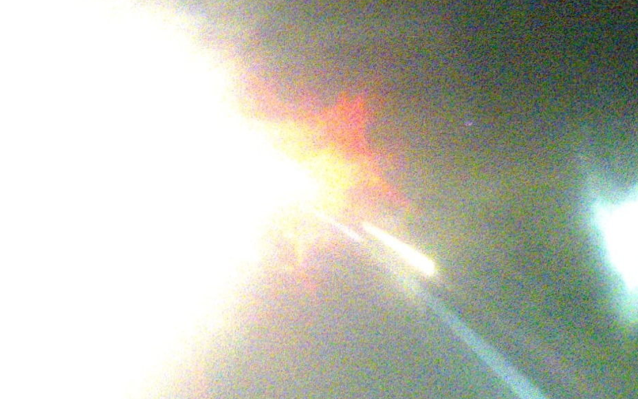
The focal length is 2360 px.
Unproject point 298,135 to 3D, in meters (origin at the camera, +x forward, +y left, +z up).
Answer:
(23.65, 0.21, 0.64)

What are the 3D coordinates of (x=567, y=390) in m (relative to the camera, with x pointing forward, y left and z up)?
(12.58, -1.32, -1.01)

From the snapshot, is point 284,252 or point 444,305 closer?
point 444,305

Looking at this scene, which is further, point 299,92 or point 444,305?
point 299,92

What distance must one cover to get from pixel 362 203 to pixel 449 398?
1061 cm

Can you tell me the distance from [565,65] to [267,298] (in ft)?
72.3

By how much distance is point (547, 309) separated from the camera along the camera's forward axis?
17.9m

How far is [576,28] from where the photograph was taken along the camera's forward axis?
148 feet

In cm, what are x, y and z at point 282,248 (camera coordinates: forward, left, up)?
(2362, 37, -49)

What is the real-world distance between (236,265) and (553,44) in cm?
2801

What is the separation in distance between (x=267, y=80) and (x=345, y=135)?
95cm

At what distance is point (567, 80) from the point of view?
44.8 m

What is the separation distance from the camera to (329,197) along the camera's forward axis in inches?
934

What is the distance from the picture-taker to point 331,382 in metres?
13.8

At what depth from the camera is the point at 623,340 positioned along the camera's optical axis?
14.9 m

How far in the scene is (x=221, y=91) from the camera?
2358cm

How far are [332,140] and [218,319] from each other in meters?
2.11

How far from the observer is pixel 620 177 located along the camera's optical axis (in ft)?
50.2

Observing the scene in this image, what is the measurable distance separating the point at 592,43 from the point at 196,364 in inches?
1206

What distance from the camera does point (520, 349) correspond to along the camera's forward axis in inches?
628

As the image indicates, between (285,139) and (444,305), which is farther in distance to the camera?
(285,139)
